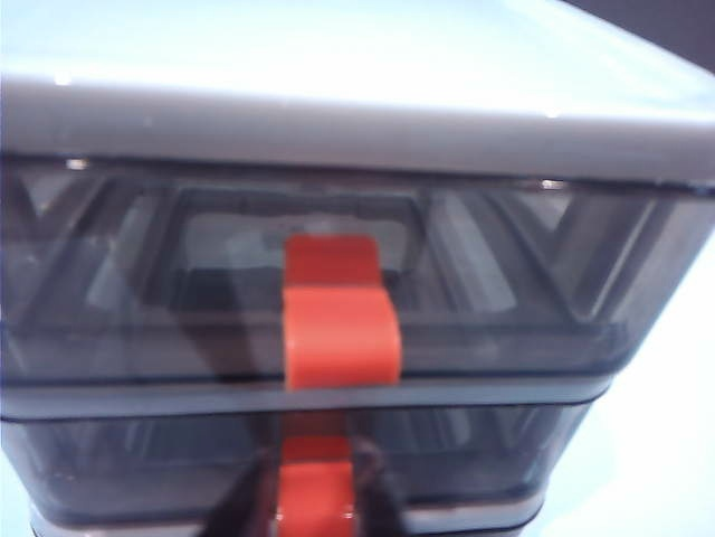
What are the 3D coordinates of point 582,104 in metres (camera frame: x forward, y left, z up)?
(0.084, -0.035, 0.027)

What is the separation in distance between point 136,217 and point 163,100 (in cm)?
2.1

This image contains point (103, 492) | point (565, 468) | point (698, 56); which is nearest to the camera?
point (103, 492)

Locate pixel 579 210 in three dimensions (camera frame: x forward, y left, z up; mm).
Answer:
(93, -39, 11)

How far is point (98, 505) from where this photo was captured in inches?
4.89

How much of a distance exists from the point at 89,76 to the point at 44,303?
0.044 meters

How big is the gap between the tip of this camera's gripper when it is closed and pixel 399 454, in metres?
0.042

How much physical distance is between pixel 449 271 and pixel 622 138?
38 millimetres

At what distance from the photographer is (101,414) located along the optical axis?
106 mm

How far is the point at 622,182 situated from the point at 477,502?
10.1 centimetres

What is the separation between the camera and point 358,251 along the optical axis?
0.092m

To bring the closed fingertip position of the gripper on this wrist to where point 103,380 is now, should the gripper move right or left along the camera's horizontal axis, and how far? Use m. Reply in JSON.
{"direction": "left", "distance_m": 0.044}

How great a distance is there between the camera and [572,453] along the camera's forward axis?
218 mm

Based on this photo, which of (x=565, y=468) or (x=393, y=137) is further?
(x=565, y=468)

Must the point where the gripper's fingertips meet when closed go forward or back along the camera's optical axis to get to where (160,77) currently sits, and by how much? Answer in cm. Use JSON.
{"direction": "back", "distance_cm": 2.0}

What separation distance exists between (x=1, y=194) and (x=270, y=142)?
0.045 m

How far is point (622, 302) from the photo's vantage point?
0.357ft

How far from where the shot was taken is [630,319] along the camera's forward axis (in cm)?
11.1

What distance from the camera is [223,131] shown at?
0.077 meters

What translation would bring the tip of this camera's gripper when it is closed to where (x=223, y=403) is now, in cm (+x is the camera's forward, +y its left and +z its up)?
(1.4, 2.1, 0.9)

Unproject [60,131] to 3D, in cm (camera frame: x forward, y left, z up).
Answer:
(7.5, 4.5, 2.0)

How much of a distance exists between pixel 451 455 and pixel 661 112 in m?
0.095

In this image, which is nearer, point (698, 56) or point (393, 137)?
point (393, 137)

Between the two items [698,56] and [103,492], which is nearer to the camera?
[103,492]

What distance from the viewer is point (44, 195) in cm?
8.2

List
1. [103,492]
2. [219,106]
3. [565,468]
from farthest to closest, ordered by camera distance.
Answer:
[565,468] > [103,492] > [219,106]

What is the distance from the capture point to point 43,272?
0.090 meters
